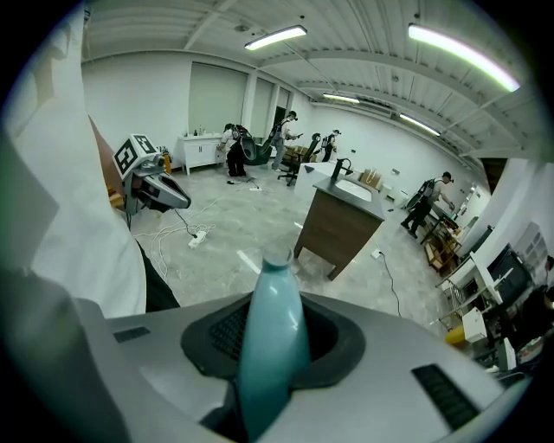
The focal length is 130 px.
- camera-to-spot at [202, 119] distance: 2.19 m
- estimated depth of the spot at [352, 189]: 0.93 m
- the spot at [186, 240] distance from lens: 1.18 m
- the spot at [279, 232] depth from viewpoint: 1.51 m
